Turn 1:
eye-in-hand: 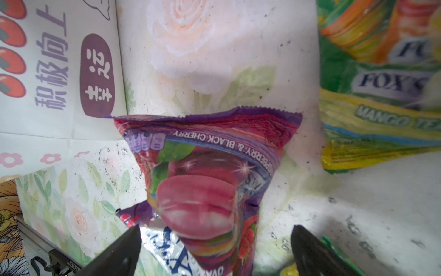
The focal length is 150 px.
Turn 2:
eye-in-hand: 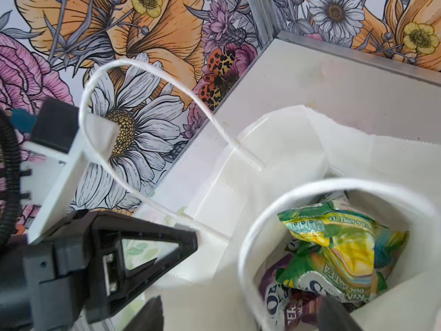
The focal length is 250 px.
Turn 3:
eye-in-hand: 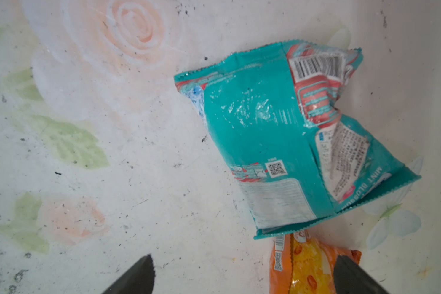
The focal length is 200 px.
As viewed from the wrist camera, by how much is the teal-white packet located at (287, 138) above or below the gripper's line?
Looks like 4 centimeters up.
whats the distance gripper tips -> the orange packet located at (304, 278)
The fingertips are 10 centimeters from the orange packet located at (304, 278).
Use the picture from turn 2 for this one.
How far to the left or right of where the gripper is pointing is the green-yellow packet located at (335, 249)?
About 10 centimeters to the right.
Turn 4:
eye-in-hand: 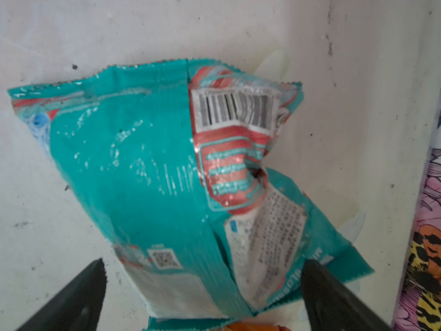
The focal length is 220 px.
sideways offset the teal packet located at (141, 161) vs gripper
Looks like 2 centimeters to the left.
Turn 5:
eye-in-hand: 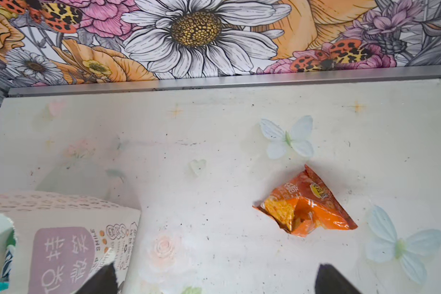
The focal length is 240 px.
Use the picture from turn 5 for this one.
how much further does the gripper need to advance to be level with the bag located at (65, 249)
About 13 centimeters, forward only.
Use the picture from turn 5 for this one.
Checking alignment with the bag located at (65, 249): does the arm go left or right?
Left!
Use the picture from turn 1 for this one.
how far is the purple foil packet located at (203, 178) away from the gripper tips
It's 4 centimeters.
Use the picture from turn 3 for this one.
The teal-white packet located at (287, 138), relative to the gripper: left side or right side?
For the teal-white packet located at (287, 138), it's right.
